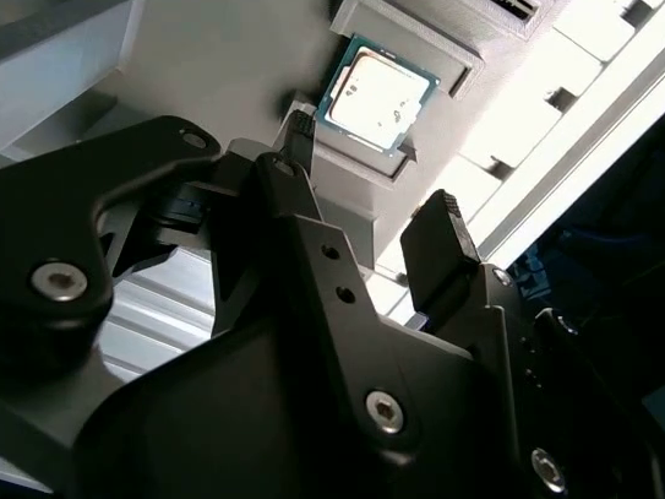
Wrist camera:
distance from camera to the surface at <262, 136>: 21.3 centimeters
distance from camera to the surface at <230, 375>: 7.0 centimeters
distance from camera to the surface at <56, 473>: 6.0 centimeters
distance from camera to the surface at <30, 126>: 14.3 centimeters
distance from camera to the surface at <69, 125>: 21.4 centimeters
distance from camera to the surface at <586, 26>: 18.6 centimeters
